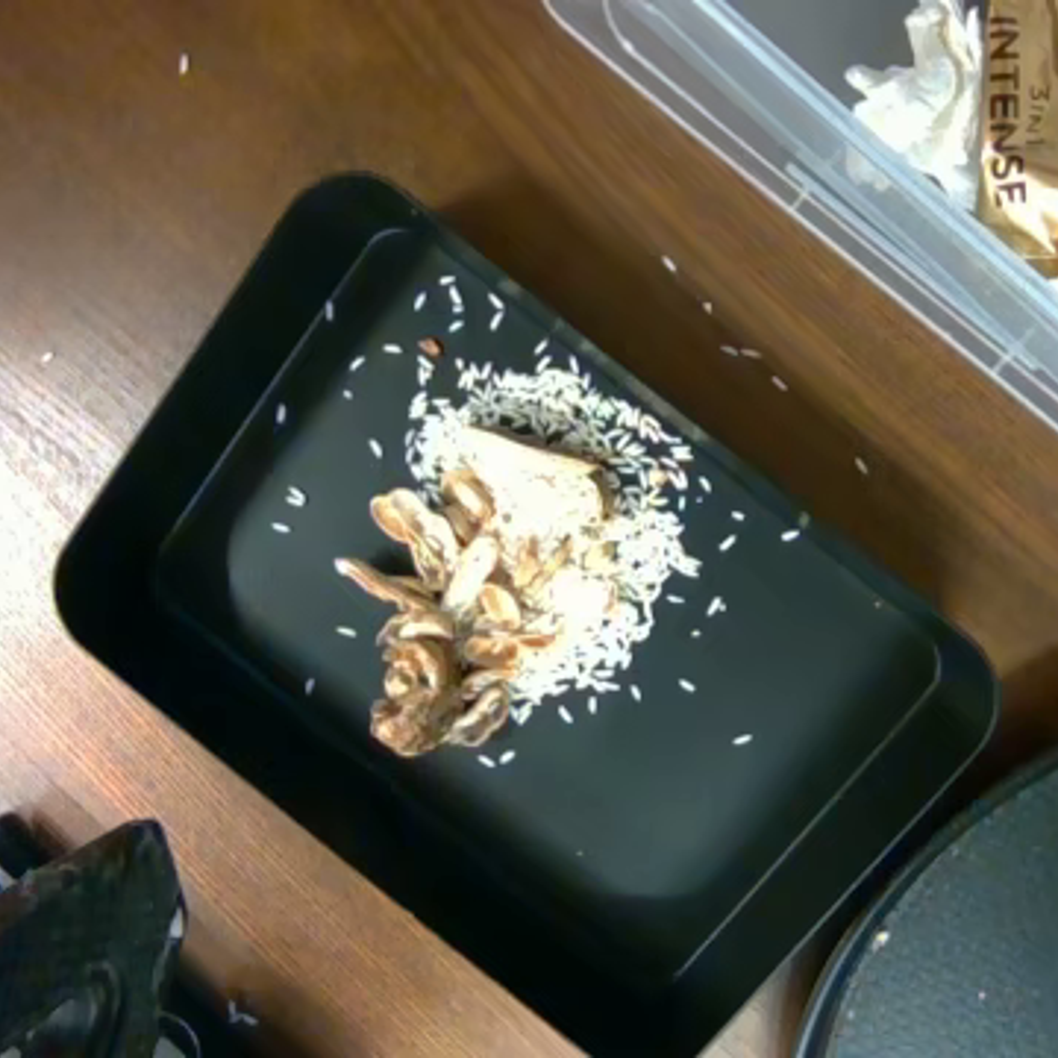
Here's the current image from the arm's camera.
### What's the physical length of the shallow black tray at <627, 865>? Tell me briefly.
Somewhere around 0.283 m.

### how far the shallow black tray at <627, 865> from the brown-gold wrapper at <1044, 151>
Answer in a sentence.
It's about 0.271 m.

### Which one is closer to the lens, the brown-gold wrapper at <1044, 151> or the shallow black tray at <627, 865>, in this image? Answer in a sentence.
The brown-gold wrapper is closest.

